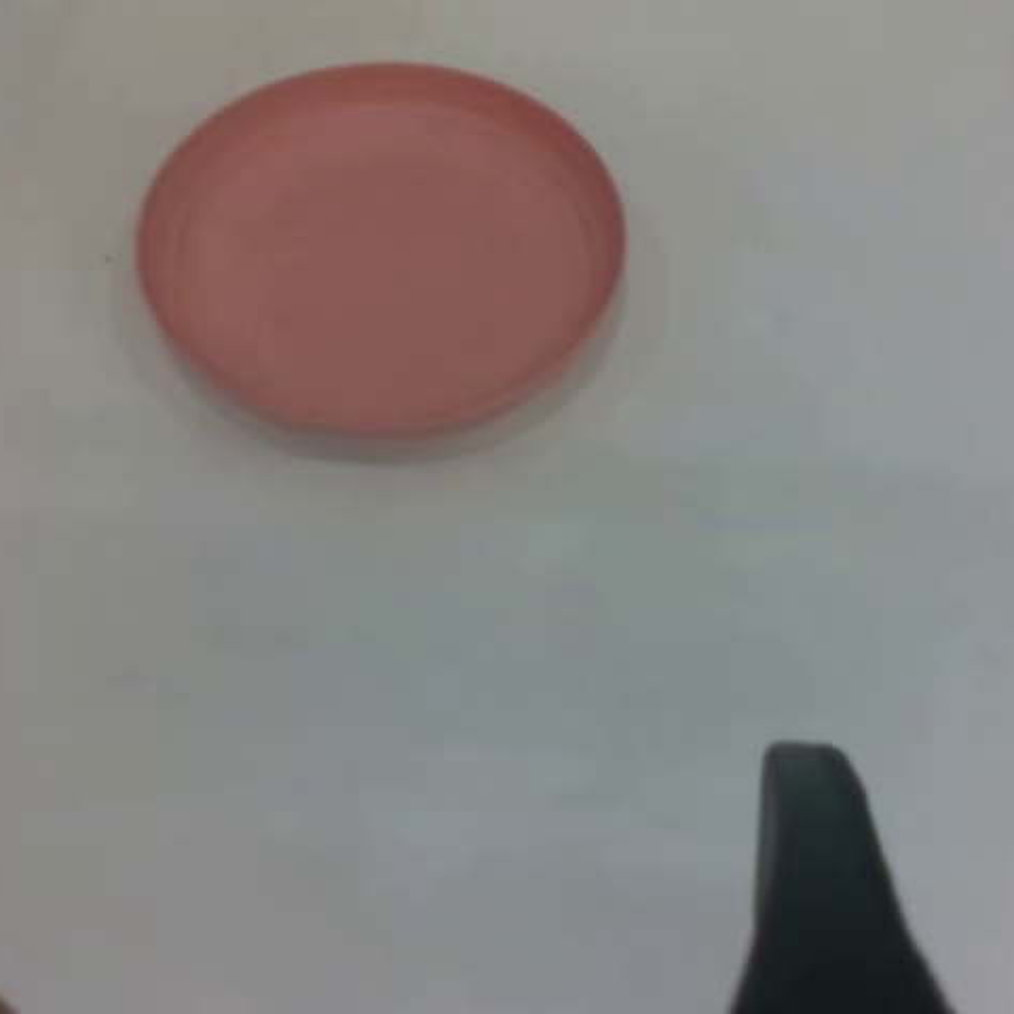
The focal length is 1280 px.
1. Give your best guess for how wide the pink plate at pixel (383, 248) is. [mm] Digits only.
203
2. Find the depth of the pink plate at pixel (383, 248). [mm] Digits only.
555
